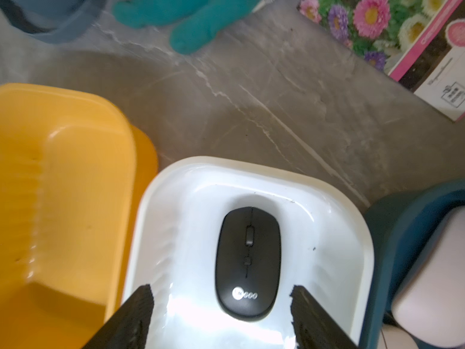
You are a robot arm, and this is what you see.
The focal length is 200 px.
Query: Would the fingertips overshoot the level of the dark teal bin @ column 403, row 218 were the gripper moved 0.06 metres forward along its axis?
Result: Yes.
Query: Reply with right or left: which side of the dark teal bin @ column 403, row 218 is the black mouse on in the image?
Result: Left.
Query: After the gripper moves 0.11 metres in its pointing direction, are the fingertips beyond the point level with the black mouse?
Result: Yes.
